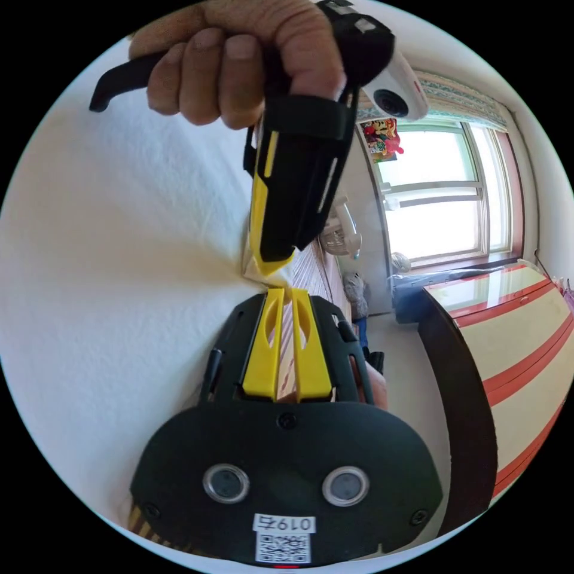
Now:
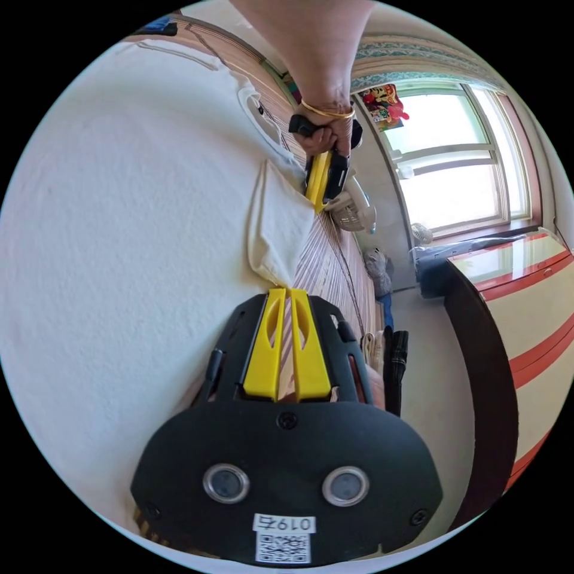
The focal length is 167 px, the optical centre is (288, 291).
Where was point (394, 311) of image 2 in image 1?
[369, 335]
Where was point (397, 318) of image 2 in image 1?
[371, 341]
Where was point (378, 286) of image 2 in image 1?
[355, 309]
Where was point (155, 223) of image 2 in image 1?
[175, 218]
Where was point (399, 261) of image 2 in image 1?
[377, 287]
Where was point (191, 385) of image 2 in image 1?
[193, 389]
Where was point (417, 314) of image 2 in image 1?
[391, 338]
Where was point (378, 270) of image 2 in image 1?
[356, 294]
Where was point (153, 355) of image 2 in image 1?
[159, 353]
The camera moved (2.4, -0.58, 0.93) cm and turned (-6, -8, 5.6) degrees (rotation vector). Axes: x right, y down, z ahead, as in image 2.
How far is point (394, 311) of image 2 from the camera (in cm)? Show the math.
Same point in image 1: (369, 335)
Lens distortion: too large to triangulate
Depth ≈ 154.6 cm
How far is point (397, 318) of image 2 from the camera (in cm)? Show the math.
Same point in image 1: (371, 341)
Lens distortion: too large to triangulate
Depth ≈ 147.5 cm
